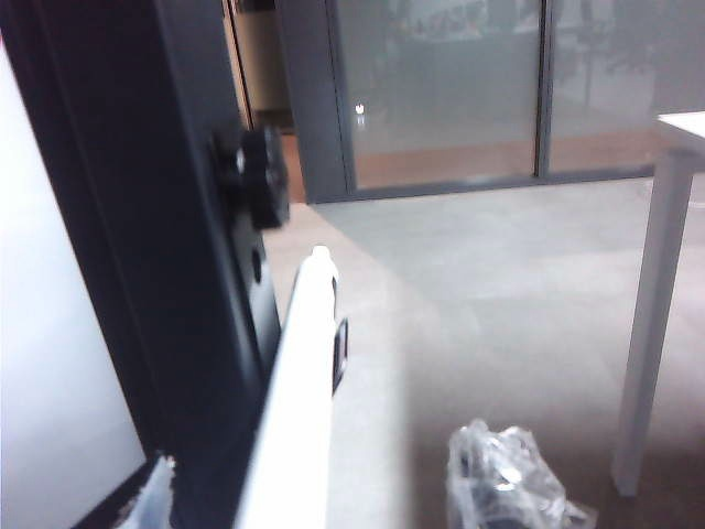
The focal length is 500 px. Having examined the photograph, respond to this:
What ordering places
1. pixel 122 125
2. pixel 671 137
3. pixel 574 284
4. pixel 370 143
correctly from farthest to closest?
1. pixel 370 143
2. pixel 574 284
3. pixel 671 137
4. pixel 122 125

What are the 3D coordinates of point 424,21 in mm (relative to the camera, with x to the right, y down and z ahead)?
(307, -1126, 2349)

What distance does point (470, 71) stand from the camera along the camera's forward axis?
8.006ft

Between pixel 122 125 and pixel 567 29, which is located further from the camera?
pixel 567 29

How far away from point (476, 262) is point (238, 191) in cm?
204.7

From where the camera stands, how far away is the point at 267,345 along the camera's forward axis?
12.0 cm

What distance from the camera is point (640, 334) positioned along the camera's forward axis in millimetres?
939

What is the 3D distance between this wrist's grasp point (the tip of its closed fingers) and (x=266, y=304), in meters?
0.040

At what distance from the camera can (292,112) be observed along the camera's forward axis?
8.329ft

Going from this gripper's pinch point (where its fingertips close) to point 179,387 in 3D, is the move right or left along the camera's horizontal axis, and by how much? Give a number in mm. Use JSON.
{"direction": "left", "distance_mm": 32}

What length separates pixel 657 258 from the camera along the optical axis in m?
0.830

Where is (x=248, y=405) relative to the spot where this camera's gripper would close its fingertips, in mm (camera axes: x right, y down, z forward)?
(-16, -5, 18)

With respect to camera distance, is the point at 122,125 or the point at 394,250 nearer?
the point at 122,125

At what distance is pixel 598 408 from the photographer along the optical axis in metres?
1.326

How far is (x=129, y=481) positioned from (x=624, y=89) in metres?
2.875

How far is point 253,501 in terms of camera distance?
82mm

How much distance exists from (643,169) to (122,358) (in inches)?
118.42

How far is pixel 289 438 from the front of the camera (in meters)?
0.094

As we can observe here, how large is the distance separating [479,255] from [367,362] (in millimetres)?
831

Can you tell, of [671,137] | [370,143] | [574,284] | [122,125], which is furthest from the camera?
[370,143]

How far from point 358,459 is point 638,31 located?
2322 mm

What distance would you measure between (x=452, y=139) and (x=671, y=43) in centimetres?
109.8

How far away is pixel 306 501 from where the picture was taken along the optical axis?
8.4cm

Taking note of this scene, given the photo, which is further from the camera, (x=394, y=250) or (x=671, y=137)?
(x=394, y=250)

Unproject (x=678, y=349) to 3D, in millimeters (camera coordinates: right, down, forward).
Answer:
(969, 264, 1528)

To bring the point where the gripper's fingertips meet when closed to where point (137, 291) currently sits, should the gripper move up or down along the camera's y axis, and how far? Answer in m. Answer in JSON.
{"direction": "up", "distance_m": 0.031}

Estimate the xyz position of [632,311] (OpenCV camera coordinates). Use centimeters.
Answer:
(92.4, 16.3, 169.9)
